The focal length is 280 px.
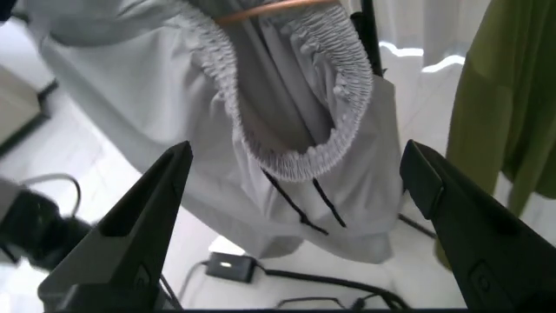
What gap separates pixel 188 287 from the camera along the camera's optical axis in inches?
46.93

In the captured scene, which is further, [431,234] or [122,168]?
[122,168]

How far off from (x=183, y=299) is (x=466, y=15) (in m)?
1.644

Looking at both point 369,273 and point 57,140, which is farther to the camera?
point 57,140

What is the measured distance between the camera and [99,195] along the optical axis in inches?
72.87

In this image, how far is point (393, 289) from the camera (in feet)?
2.941

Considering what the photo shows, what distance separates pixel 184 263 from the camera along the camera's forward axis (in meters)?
1.272

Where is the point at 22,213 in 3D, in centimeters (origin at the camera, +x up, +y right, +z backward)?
(-7.9, -35.0, -37.8)

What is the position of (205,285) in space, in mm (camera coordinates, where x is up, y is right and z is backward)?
(-542, -301, -1167)

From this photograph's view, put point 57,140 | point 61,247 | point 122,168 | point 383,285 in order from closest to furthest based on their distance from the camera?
point 61,247 → point 383,285 → point 122,168 → point 57,140

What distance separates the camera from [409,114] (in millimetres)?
1250

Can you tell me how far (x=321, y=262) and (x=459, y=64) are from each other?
42.34 inches

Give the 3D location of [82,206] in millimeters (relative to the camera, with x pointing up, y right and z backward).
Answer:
(-340, -1315, -1864)

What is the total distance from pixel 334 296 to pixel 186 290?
635 millimetres

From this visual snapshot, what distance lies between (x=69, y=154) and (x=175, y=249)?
1.716 meters

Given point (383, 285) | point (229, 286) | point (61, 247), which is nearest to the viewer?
point (61, 247)

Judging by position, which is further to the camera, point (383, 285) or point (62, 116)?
point (62, 116)

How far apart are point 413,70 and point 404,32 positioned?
0.635 ft

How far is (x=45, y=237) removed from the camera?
15.57 inches

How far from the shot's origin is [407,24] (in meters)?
1.320

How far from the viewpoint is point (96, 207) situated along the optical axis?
5.863 ft

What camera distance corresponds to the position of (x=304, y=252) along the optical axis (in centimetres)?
108.8

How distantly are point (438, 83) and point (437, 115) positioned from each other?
188 mm
